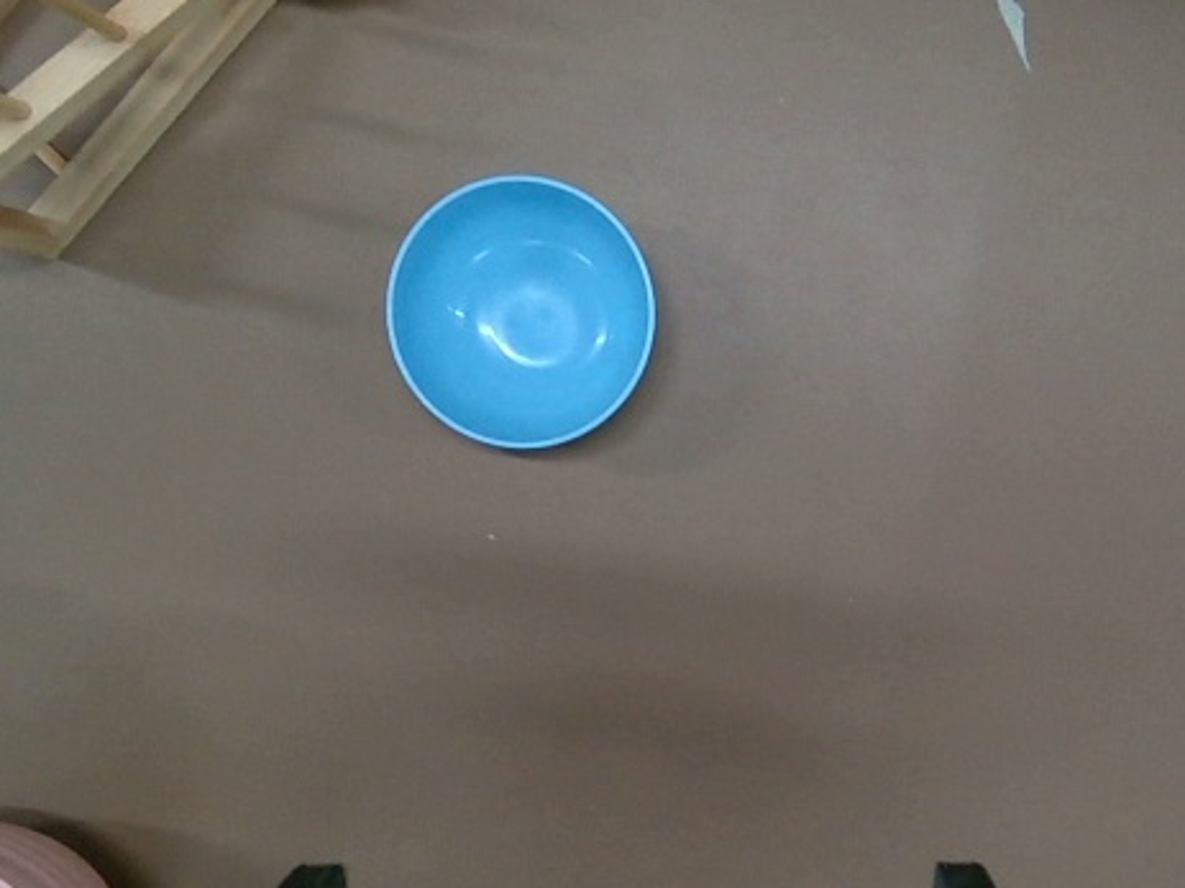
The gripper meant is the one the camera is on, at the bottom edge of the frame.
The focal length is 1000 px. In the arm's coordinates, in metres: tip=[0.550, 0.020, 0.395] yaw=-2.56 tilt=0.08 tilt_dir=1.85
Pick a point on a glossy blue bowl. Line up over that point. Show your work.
Glossy blue bowl: at (520, 300)
Going straight down, the gripper lands at: (705, 505)
Error right in the image ≈ -0.096 m
Error up in the image ≈ 0.114 m
Image right, in the arm's axes = (cos(yaw), sin(yaw)) = (cos(-2.56), sin(-2.56)) = (-0.836, -0.549)
Image up, in the arm's axes = (-sin(yaw), cos(yaw)) = (0.549, -0.836)
Move = error right * image right + error up * image up = -0.096 * (-0.836, -0.549) + 0.114 * (0.549, -0.836) = (0.143, -0.043) m
New position = tip + move = (0.550, 0.020) + (0.143, -0.043) = (0.693, -0.023) m
Length of the move = sqrt(0.143^2 + (-0.043)^2) = 0.149 m
Already lined up (within 0.02 m)? 0.149 >= 0.02, so no
